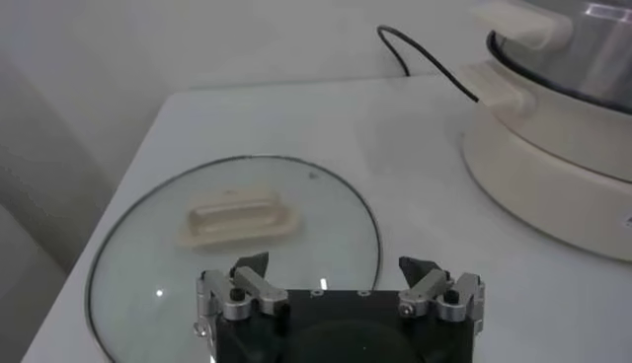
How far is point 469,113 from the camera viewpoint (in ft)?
1.719

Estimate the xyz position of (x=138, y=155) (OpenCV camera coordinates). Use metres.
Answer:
(-0.256, -0.040, 0.463)

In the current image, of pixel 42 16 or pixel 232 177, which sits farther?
pixel 42 16

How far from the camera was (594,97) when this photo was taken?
0.251 m

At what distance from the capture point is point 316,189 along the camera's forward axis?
0.392 meters

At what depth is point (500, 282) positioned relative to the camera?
0.301 metres

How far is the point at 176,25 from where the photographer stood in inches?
21.19

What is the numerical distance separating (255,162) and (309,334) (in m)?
0.325

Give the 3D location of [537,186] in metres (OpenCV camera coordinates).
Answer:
(0.215, 0.004, 0.315)

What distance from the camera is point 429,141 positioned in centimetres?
47.1

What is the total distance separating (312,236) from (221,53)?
40.7 cm

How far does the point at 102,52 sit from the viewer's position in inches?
21.72

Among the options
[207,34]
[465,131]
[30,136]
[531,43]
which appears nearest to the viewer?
[531,43]

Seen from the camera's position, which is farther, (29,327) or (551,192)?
(29,327)

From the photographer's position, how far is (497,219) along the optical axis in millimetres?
358

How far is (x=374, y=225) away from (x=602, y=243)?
0.212m

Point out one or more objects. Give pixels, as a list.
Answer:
- glass lid (237, 247)

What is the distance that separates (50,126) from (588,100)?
820 mm
